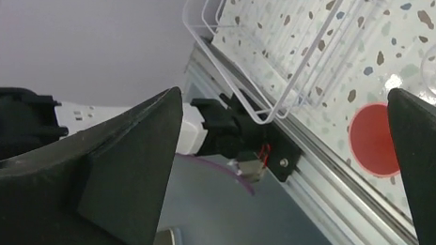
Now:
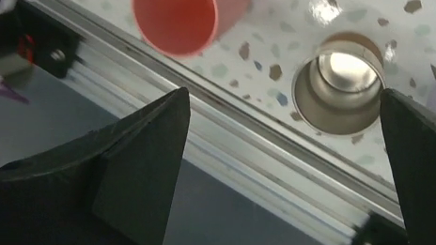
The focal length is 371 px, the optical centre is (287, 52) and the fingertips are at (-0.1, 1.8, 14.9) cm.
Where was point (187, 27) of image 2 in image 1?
[385, 156]
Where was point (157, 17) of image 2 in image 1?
[365, 143]
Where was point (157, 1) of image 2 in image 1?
[366, 131]
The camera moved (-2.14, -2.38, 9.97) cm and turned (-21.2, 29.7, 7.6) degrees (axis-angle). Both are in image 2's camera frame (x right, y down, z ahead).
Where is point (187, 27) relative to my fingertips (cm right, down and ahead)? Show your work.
Match in image 1: (385, 156)
Lens distortion: small
Corrected for the turn = (385, 156) rotated by (21.2, -29.7, -7.6) degrees = (190, 13)
Disparity in y = 13 − 27 = -14 px
Pixels from centre = 13 − 52 = -39 px
Depth = (focal length × move down − pixels from centre × move ahead) ÷ disparity = (371 × (-2.38) − (-39) × 9.97) ÷ (-14) = (-882.98 − (-388.83)) ÷ (-14) = -494.15 ÷ (-14) = 35.3 cm
Right of the camera = (x − centre x) × depth ÷ focal length = (187 − 287) × 35.3 ÷ 371 = -9.5 cm
Down from the camera = (y − centre y) × depth ÷ focal length = (27 − 52) × 35.3 ÷ 371 = -2.4 cm
Offset = (right, down, depth) − fingertips = (-9.5, -2.4, 35.3) − (-0.1, 1.8, 14.9) = (-9.4, -4.2, 20.4) cm
Between the fingers? no
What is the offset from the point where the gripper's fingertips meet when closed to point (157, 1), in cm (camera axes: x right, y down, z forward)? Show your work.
Match in image 1: (366, 131)
Lens distortion: small, but the shift is too small to rely on once the turn is undone
Depth ≈ 32.0 cm
Right of the camera = (x − centre x) × depth ÷ focal length = (157 − 287) × 32.0 ÷ 371 = -11.2 cm
Down from the camera = (y − centre y) × depth ÷ focal length = (1 − 52) × 32.0 ÷ 371 = -4.4 cm
Offset = (right, down, depth) − fingertips = (-11.2, -4.4, 32.0) − (-0.1, 1.8, 14.9) = (-11.1, -6.2, 17.1) cm
Between the fingers? no
